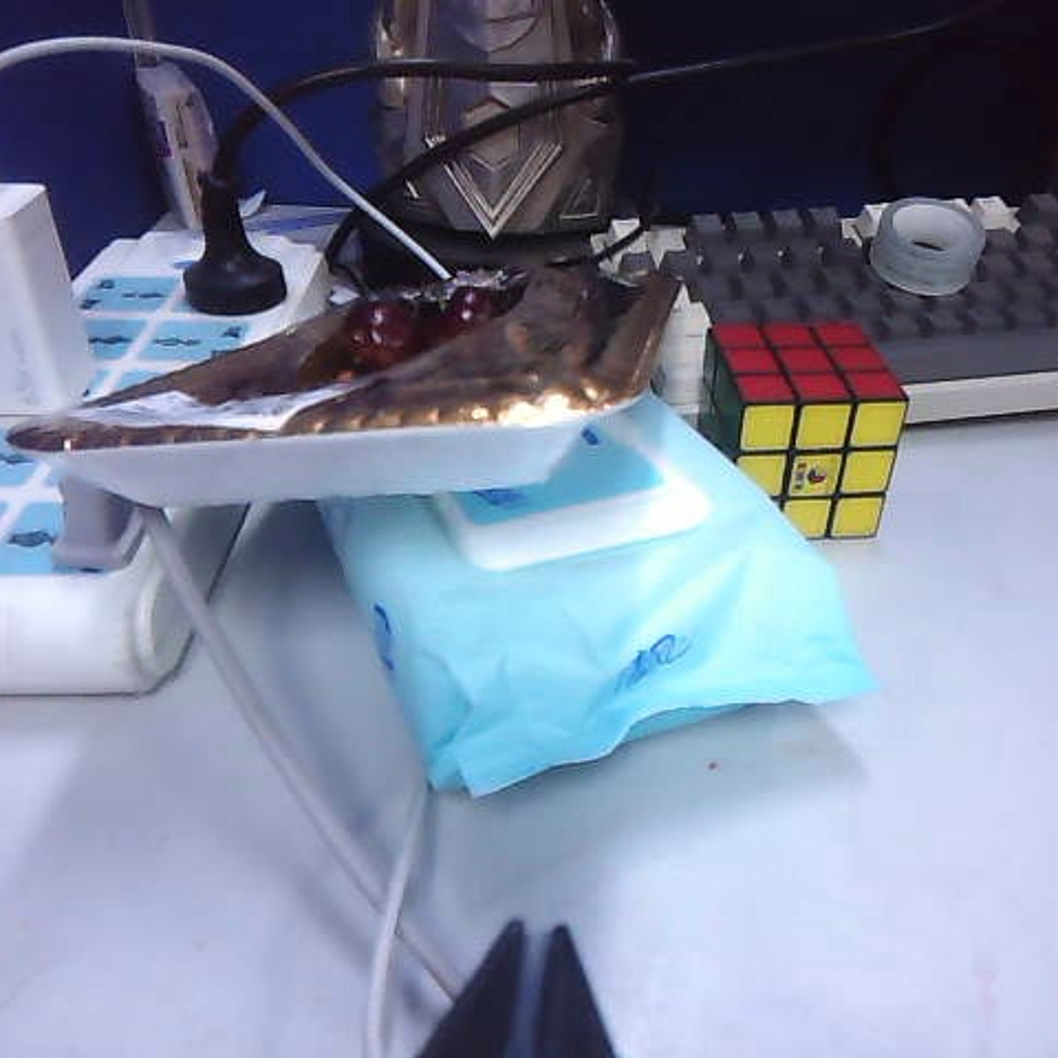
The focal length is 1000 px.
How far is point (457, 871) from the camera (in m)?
0.240
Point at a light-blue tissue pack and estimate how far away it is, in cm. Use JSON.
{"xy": [530, 671], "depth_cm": 24.0}
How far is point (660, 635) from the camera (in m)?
0.251
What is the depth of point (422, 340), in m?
0.316
